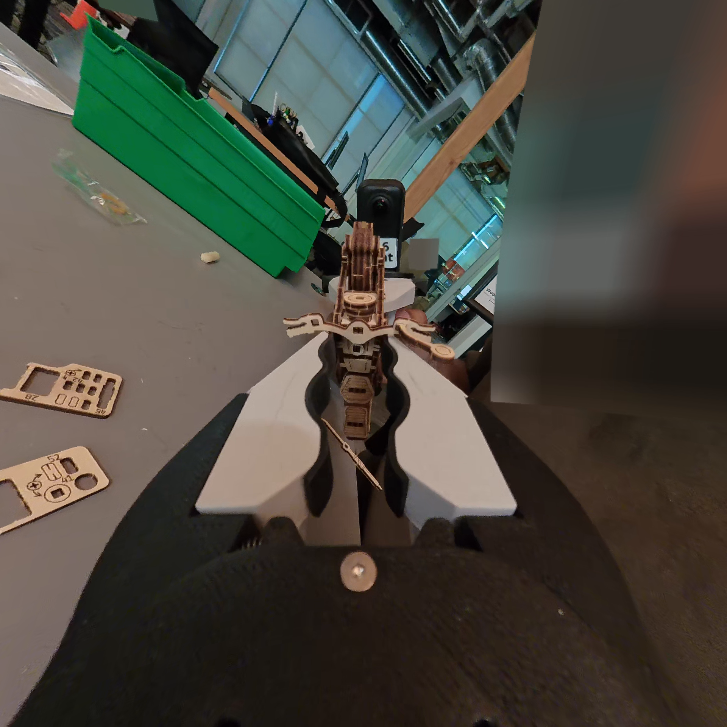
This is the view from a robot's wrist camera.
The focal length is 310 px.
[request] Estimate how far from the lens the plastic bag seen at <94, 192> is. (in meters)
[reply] ~0.264m
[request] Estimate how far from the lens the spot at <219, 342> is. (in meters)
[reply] ~0.248m
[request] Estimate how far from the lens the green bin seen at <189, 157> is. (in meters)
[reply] ~0.353m
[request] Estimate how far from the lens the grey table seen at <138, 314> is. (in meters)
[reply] ~0.209m
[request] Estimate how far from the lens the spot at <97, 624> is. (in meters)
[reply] ~0.047m
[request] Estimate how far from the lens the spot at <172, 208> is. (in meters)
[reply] ~0.368m
